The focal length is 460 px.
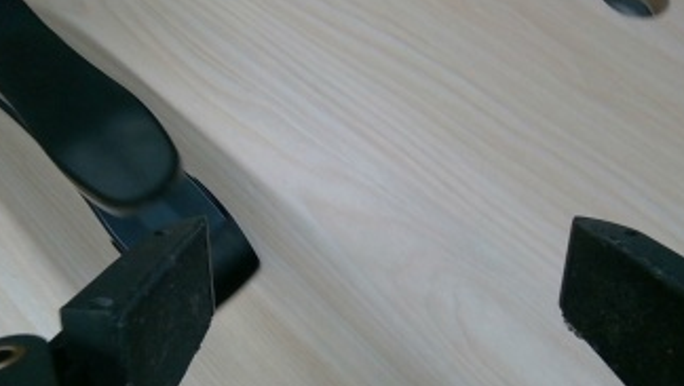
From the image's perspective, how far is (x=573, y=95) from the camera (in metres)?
0.28

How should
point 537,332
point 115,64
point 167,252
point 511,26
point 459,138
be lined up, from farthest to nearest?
point 511,26 → point 115,64 → point 459,138 → point 537,332 → point 167,252

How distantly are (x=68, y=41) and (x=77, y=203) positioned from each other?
0.388ft

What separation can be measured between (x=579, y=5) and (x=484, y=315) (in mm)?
234

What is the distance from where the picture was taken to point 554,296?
220mm

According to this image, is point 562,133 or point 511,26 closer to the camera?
point 562,133

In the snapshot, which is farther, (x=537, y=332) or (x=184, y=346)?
(x=537, y=332)

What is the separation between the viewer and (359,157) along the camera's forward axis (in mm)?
256

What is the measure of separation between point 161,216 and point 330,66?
13.7 cm

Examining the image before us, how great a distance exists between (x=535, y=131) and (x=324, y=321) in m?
0.16

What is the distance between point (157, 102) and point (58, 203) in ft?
0.26

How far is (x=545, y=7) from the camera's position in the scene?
315 millimetres

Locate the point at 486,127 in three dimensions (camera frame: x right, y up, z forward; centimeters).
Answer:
(8.4, 3.8, 26.7)

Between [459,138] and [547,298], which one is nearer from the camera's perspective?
[547,298]

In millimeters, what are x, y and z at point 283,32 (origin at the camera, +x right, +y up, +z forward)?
(-37, 103, 299)

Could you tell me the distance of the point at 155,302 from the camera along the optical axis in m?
0.07

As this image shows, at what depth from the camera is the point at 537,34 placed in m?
0.30

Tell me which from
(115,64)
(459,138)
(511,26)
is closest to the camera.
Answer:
(459,138)

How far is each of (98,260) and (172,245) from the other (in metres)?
0.17

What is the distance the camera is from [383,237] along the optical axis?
234 mm

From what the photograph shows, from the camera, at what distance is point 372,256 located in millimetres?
229

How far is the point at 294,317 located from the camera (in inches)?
8.42

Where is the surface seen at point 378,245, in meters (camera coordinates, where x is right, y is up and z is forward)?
(0.019, -0.027, 0.232)
